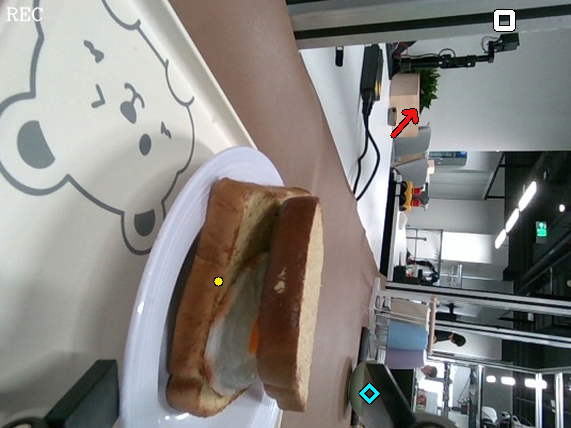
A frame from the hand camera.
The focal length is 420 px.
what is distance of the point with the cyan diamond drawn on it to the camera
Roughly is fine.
about 140 millimeters
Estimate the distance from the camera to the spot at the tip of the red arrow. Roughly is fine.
about 1475 millimeters
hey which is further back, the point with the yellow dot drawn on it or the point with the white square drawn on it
the point with the white square drawn on it
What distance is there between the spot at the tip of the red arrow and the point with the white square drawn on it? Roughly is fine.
about 1214 millimeters
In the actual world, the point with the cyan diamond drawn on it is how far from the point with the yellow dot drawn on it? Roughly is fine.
about 89 millimeters
